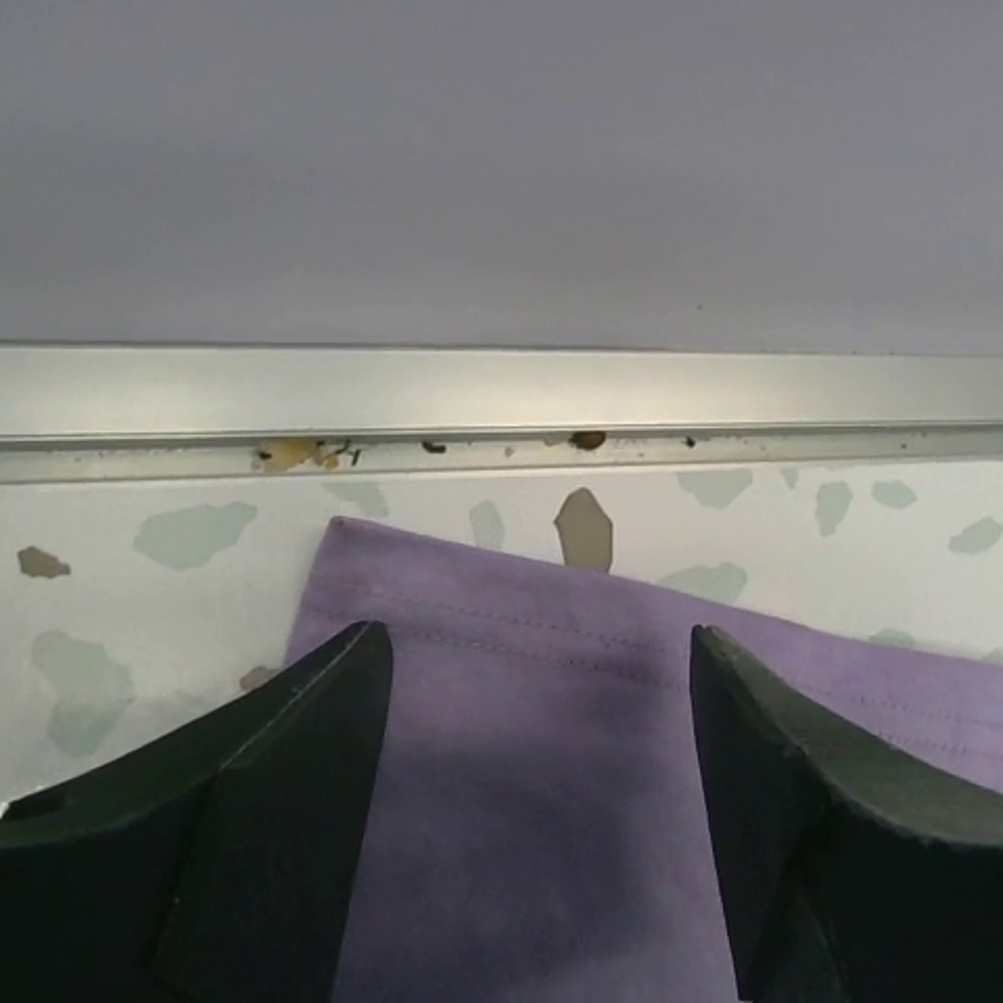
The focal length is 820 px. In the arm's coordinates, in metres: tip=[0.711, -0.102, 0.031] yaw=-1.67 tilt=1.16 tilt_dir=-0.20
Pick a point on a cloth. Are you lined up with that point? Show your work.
Cloth: at (538, 855)
Going straight down, the gripper lands at: (531, 647)
Gap right in the image ≈ 0.002 m
Gap up in the image ≈ -0.036 m
Image right, in the arm's axes = (cos(yaw), sin(yaw)) = (cos(-1.67), sin(-1.67)) = (-0.099, -0.995)
Image up, in the arm's axes = (-sin(yaw), cos(yaw)) = (0.995, -0.099)
Move = gap right × image right + gap up × image up = 0.002 × (-0.099, -0.995) + (-0.036) × (0.995, -0.099) = (-0.036, 0.002) m
New position = tip + move = (0.711, -0.102) + (-0.036, 0.002) = (0.675, -0.100) m
Length of the move = √((-0.036)² + 0.002²) = 0.036 m
Lined up (within 0.02 m)? 0.036 ≥ 0.02, so no
